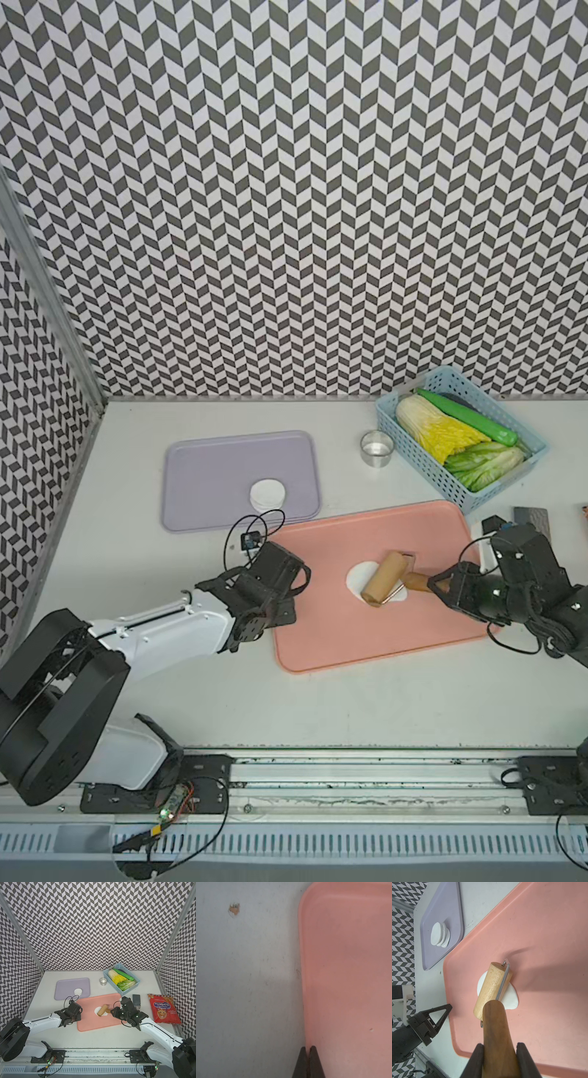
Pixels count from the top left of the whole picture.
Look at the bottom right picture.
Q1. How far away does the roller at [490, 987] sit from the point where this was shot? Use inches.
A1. approx. 7.1 in

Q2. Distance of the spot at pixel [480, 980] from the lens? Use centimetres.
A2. approx. 24.4 cm

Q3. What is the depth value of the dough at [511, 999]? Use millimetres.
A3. approx. 196 mm

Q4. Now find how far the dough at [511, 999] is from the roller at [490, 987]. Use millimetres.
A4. approx. 46 mm

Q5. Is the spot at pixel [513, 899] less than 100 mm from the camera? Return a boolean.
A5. false

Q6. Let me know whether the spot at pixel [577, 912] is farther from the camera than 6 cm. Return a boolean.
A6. true

